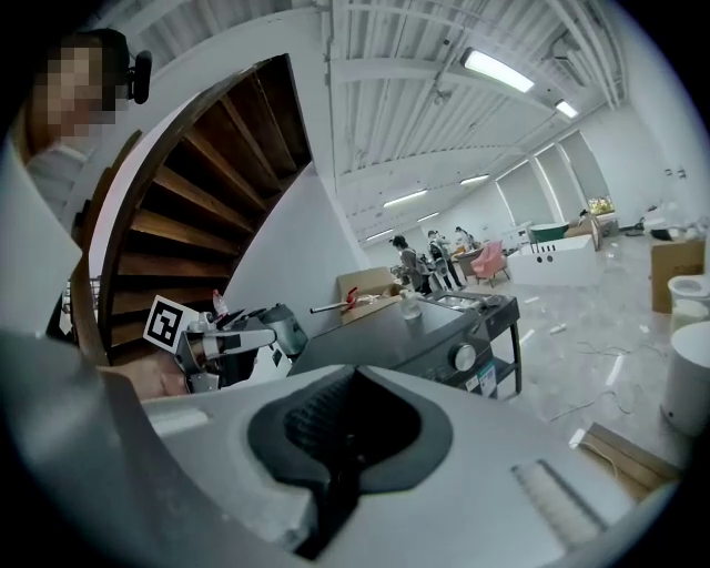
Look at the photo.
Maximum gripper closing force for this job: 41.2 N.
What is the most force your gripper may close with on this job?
41.2 N
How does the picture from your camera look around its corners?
Dark, with a curved fisheye edge.
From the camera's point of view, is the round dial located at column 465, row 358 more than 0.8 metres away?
no
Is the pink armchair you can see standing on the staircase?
No, it's on the floor.
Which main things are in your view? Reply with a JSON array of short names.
["wooden staircase", "black-and-white square marker", "dark grey appliance with a round knob", "pink armchair", "people", "cardboard boxes", "ceiling lights"]
